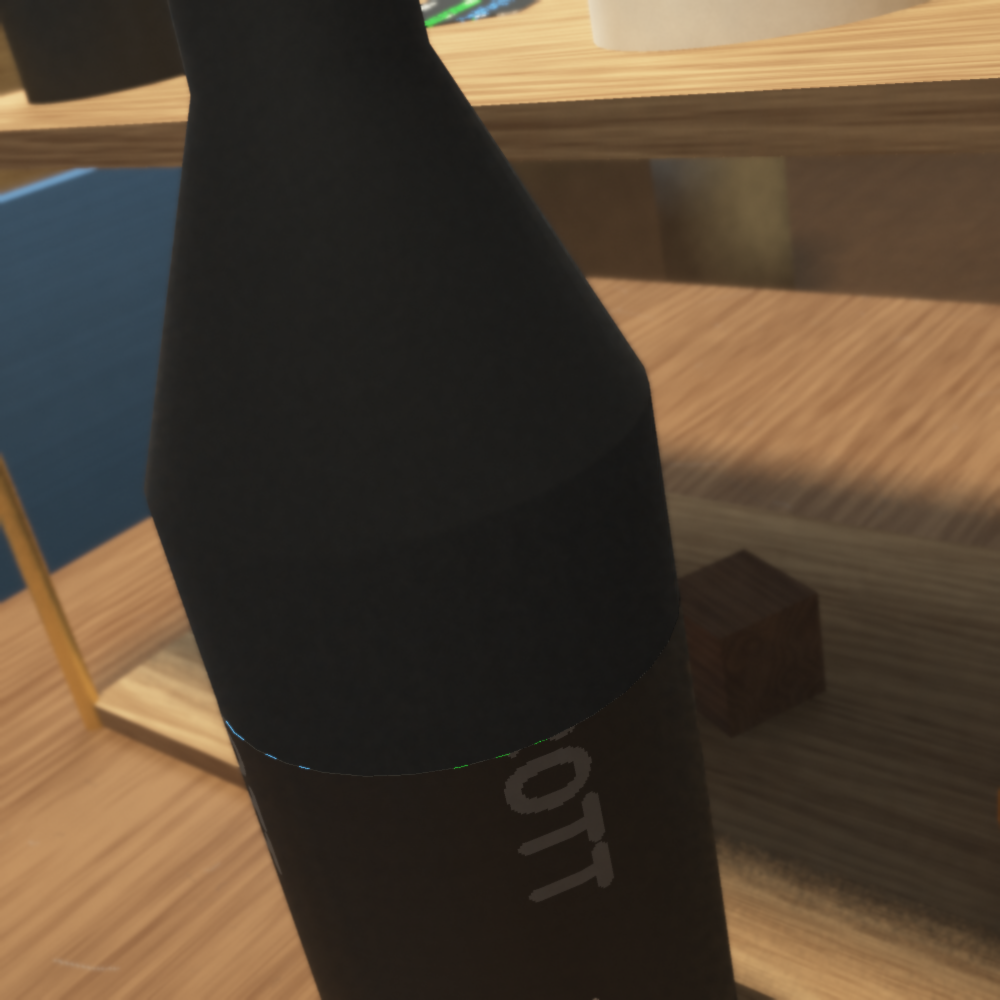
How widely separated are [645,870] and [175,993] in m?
0.206

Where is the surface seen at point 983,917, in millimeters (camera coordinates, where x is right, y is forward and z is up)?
(117, 306, -101)

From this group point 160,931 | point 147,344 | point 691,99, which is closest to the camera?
point 691,99

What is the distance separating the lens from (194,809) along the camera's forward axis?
41.6cm

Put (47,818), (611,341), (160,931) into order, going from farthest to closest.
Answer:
(47,818) → (160,931) → (611,341)

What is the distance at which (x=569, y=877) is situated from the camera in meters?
0.183

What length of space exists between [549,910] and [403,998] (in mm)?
29

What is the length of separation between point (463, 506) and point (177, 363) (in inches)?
1.72

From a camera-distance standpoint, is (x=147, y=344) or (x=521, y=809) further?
(x=147, y=344)

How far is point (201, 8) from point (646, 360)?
0.554 metres

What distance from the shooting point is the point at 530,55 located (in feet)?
0.887

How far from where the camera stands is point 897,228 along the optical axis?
10.249 feet

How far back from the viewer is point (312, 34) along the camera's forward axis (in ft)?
0.490

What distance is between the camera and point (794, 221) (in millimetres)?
3332

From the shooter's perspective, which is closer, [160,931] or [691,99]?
[691,99]

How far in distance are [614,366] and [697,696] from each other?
23.8 centimetres

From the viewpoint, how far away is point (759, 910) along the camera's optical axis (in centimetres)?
32.1

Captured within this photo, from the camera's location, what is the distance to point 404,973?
0.191m

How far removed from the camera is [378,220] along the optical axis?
153mm

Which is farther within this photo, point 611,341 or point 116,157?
point 116,157

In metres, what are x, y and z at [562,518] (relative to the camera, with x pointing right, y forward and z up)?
(0.008, 0.162, -0.002)

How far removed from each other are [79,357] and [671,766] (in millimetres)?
568

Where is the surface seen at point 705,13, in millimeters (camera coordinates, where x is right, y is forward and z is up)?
(38, 235, 90)
